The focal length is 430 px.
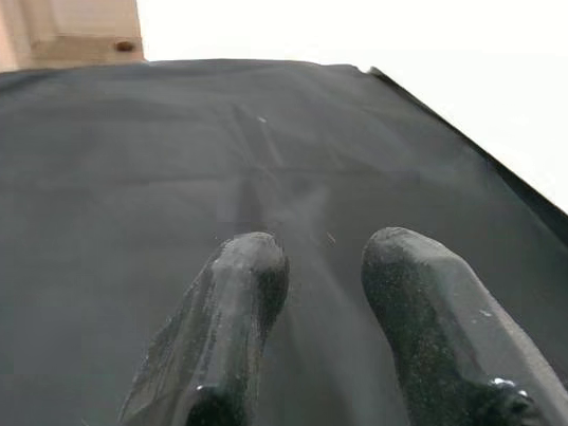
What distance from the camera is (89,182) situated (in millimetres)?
316

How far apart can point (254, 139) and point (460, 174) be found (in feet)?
0.582

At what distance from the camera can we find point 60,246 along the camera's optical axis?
0.849ft

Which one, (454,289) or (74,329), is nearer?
(454,289)

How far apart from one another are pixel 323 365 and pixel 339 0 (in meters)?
0.491

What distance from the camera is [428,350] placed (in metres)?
0.066

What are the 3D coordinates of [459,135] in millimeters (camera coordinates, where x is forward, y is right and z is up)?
(409, 168, 74)

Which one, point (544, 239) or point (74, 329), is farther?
point (544, 239)

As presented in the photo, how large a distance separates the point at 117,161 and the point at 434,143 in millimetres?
276

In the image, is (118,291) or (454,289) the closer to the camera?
(454,289)

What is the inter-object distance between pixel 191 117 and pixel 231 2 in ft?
0.659

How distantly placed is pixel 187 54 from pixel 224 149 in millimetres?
237

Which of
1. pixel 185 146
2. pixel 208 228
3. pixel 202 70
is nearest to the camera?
pixel 208 228

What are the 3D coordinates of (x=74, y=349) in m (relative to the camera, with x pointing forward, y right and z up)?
(0.202, -0.100, -0.065)

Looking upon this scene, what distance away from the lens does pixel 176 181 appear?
32.1 cm

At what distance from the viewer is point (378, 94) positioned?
1.598ft

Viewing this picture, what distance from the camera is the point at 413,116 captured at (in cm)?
44.0

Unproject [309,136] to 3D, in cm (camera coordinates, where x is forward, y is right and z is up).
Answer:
(39.2, 2.3, 6.9)

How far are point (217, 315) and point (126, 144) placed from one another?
0.332 m

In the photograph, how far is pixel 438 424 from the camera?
6.4cm

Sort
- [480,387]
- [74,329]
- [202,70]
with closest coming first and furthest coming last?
[480,387], [74,329], [202,70]

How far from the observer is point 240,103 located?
445 mm

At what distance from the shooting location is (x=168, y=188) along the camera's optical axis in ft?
1.028
